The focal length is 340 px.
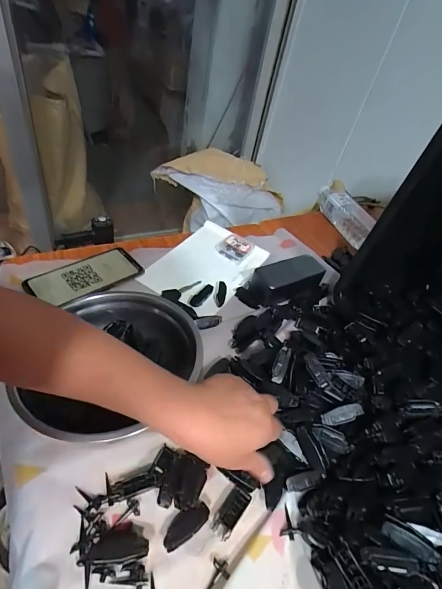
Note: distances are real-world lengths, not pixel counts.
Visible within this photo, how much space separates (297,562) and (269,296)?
1.105 ft

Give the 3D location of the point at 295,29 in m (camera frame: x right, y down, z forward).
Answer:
(0.229, -0.813, 1.031)

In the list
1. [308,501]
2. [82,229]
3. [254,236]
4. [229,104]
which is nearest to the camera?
[308,501]

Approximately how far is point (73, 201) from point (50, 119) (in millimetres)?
281

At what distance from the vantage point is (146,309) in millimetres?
459

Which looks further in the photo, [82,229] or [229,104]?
[82,229]

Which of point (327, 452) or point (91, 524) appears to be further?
point (327, 452)

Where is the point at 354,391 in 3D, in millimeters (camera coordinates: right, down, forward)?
(165, 120, 416)

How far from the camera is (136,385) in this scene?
0.279 m

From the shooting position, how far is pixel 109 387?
27.8 cm

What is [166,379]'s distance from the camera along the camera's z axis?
0.956 feet

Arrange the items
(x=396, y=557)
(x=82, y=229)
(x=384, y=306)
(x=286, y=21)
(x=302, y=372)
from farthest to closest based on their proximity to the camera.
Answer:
1. (x=82, y=229)
2. (x=286, y=21)
3. (x=384, y=306)
4. (x=302, y=372)
5. (x=396, y=557)

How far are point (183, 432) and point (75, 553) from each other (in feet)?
0.507

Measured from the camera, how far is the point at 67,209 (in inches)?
50.17

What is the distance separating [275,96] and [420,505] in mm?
1312

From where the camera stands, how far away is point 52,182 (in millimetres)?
1212

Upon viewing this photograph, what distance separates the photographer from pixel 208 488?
0.359 metres

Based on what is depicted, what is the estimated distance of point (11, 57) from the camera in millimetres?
923

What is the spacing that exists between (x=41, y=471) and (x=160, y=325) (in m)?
0.203

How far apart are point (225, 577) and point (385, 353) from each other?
12.51 inches

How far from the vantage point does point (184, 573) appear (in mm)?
308

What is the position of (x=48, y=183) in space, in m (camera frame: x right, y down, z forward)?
(-0.624, -0.402, 1.215)
